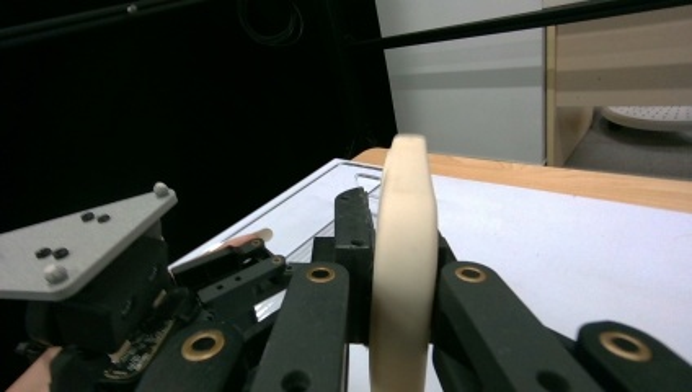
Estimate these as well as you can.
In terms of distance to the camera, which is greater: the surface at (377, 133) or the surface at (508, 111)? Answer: surface at (377, 133)
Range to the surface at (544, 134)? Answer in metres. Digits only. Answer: 1.42
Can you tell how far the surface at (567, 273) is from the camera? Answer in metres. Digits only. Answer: 0.32
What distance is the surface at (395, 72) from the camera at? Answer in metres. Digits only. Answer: 1.72
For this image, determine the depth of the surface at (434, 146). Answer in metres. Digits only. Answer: 1.79
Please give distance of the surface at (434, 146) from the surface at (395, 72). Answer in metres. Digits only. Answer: 0.41
